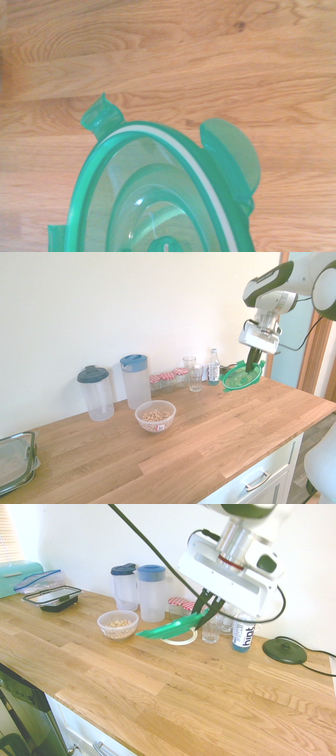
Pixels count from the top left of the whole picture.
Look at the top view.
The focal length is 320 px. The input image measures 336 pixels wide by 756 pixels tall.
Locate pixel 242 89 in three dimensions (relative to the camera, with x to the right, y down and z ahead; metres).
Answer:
(0.079, -0.036, 0.344)

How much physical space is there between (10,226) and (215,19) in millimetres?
419

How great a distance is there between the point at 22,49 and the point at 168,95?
22.5 centimetres

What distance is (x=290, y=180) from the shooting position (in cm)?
33.8

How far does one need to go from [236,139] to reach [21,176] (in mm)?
318

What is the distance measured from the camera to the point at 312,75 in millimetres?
316

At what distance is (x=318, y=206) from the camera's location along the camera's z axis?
1.088 feet

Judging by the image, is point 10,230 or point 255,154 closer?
point 255,154

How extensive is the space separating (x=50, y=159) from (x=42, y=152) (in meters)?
0.016

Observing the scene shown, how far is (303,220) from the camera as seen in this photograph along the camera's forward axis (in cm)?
33.9

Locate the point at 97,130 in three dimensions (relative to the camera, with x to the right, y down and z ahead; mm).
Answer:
(-93, 10, 414)

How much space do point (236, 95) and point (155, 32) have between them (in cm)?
11.6

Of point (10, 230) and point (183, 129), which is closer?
point (183, 129)

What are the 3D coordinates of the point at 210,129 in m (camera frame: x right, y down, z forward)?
(0.047, 0.007, 0.362)

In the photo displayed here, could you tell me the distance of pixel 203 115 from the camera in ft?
1.187

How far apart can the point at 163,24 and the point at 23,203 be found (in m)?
0.329

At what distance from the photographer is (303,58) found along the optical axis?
1.036 feet

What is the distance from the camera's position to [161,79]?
37.1 cm

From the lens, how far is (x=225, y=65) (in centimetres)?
34.5

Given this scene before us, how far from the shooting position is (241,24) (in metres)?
0.332
